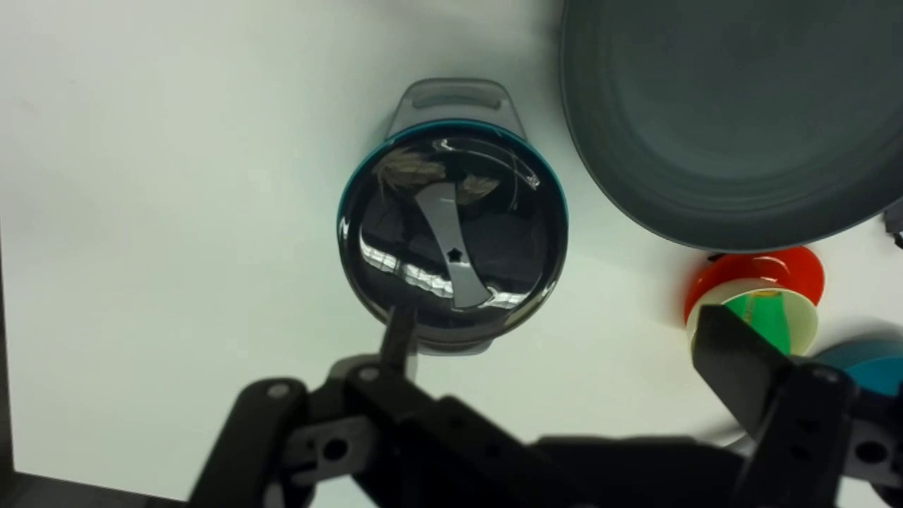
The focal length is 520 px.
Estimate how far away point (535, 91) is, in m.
0.305
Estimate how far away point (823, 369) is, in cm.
11.6
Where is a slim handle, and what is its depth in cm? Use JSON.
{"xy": [446, 229], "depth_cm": 24.1}
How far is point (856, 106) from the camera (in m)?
0.310
